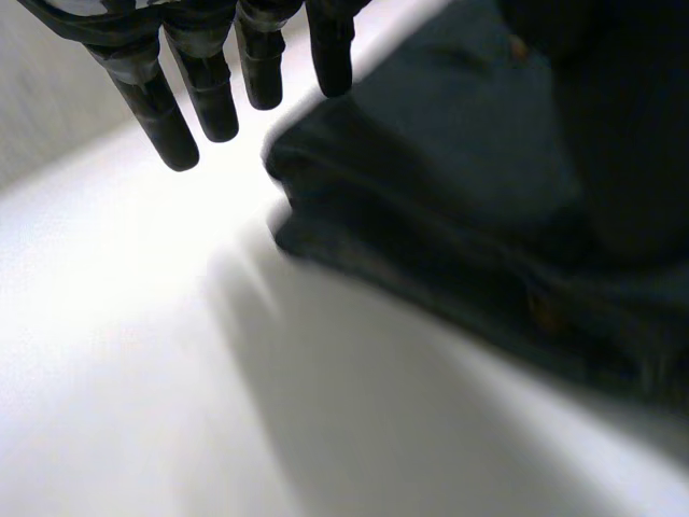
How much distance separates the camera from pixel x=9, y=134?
54 cm
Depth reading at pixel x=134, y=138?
51 cm
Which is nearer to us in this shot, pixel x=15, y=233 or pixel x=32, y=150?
Pixel x=15, y=233
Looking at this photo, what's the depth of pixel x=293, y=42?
62 cm
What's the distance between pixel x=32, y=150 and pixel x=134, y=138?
17 cm
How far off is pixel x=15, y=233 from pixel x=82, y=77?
26 cm
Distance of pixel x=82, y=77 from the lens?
55 cm
